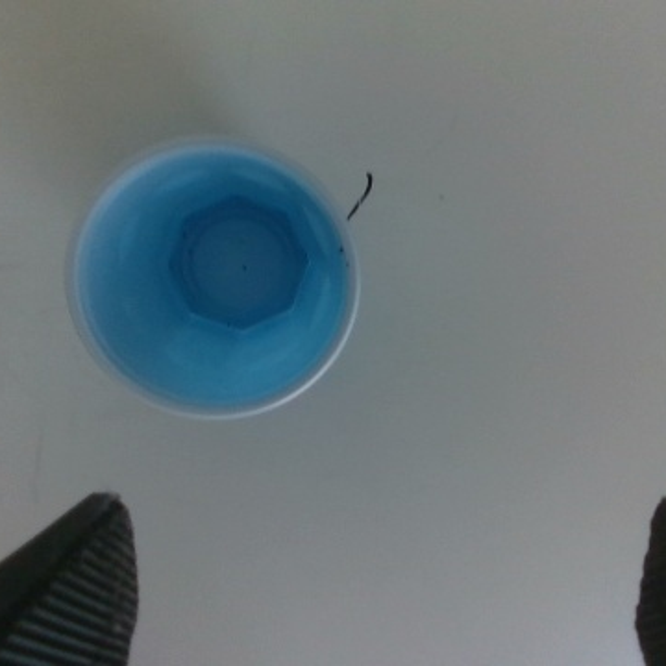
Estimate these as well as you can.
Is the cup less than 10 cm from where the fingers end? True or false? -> False.
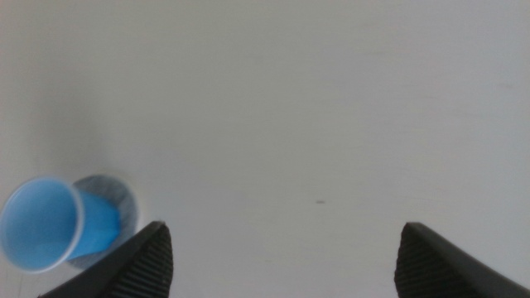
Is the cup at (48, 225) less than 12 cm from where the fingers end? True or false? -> False.
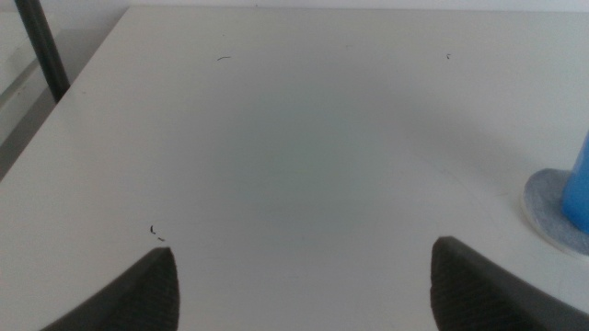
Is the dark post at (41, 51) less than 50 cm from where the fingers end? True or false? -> True.
